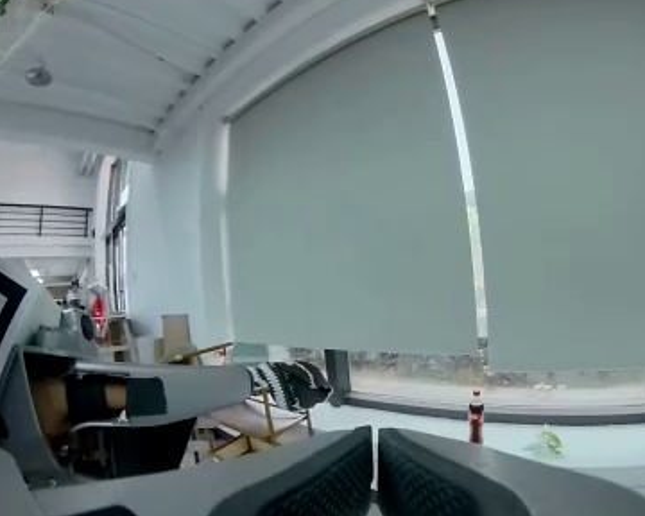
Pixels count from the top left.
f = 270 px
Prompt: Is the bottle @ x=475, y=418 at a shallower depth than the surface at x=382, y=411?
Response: yes

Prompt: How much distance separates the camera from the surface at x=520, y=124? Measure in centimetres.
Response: roughly 90.5 centimetres

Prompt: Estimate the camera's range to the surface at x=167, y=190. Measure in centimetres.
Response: roughly 259.7 centimetres

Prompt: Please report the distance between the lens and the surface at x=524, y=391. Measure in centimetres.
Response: roughly 94.9 centimetres

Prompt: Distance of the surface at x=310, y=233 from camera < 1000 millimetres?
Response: no

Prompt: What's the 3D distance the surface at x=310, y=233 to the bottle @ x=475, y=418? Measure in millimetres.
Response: roughly 1261 millimetres

